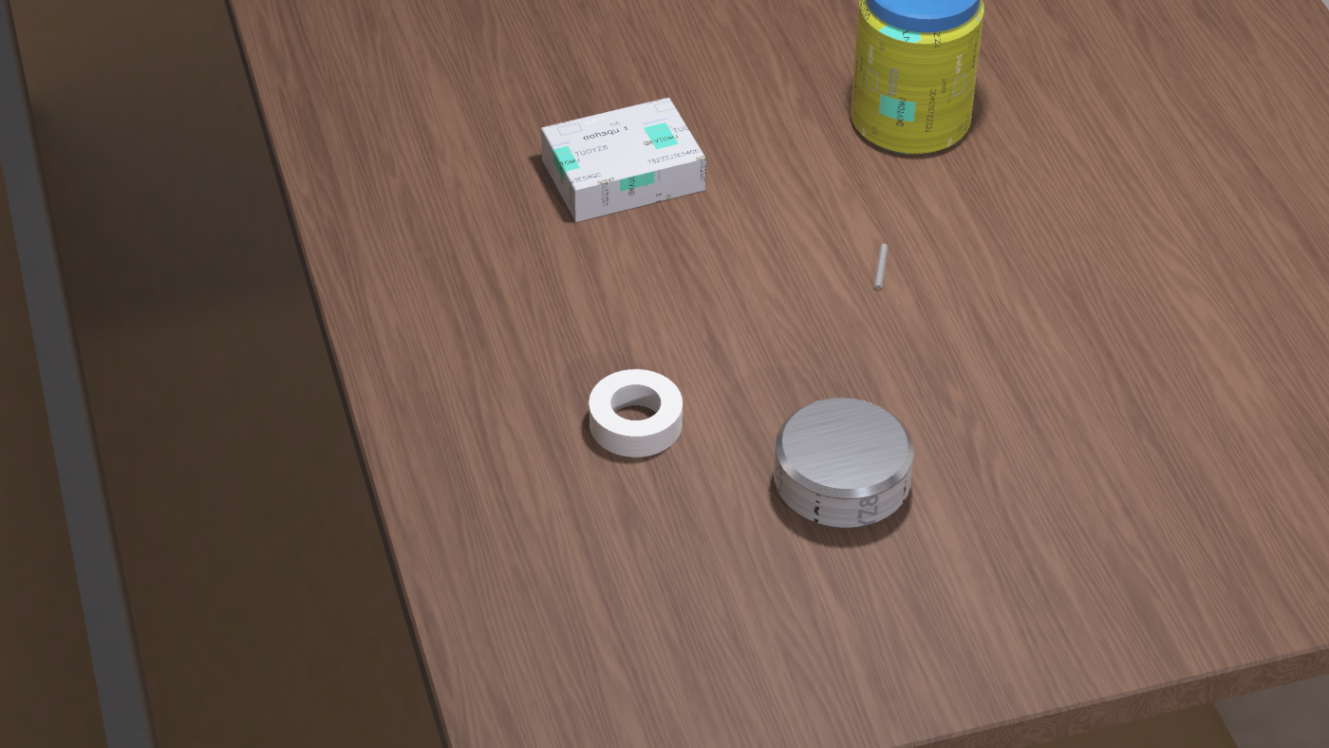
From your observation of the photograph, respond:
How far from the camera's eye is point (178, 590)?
8.971ft

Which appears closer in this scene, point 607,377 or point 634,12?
point 607,377

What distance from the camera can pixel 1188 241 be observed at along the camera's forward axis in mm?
1803

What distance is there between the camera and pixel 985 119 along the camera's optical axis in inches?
74.55

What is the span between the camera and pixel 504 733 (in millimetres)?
1504

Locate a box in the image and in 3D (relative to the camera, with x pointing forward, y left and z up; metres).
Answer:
[623, 158], at (1.812, 0.028, 0.147)

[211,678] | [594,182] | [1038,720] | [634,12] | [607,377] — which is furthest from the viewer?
[211,678]

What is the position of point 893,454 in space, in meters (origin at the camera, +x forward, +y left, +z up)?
(1.612, -0.140, -0.049)

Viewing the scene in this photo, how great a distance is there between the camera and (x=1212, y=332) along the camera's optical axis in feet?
5.710

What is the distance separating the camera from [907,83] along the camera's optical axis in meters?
1.813

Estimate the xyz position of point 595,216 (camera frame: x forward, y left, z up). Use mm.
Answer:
(1814, 47, 108)

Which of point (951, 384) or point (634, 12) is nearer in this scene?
point (951, 384)

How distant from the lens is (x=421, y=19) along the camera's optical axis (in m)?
1.969

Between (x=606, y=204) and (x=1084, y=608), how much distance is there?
1.487ft

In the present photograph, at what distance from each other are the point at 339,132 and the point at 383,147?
0.118 ft

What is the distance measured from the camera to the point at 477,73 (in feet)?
6.315

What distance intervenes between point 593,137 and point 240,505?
1112 millimetres

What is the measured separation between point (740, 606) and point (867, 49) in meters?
0.447
